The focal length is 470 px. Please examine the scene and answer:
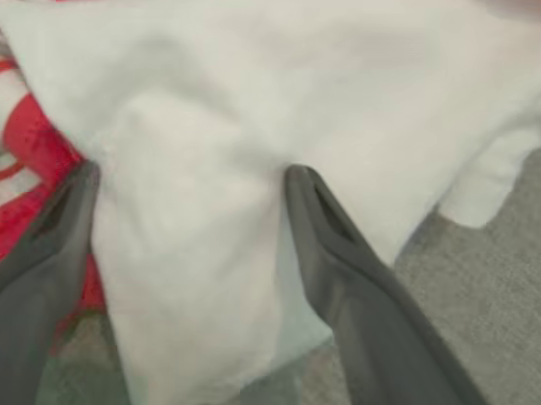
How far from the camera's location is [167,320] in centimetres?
10.1

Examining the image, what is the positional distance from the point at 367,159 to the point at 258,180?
0.091 feet

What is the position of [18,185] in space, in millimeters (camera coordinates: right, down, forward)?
(-58, -3, 100)

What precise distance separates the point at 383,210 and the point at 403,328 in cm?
4.7

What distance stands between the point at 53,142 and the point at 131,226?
2.9 centimetres

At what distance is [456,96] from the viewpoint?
0.397 ft

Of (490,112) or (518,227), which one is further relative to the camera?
(518,227)

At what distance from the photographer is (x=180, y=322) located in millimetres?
101

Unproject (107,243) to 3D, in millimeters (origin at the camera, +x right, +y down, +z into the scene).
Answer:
(-35, 9, 99)

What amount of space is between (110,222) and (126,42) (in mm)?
41

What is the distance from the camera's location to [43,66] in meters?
0.099

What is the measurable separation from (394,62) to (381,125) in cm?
1.6

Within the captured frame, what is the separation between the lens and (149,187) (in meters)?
0.100

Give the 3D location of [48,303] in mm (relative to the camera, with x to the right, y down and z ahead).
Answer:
(-36, 17, 73)

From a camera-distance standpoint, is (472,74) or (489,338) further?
(489,338)

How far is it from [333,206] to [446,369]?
3.5cm

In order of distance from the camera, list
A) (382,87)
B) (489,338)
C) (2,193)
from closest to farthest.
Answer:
(2,193)
(382,87)
(489,338)

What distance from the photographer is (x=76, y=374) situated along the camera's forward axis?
10.7cm

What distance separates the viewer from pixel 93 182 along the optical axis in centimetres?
9.7

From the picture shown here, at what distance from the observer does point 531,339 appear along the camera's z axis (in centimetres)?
14.9

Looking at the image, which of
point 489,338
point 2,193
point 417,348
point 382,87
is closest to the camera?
point 417,348

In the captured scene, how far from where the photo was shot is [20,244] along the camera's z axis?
0.246 ft

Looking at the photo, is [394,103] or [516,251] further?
[516,251]
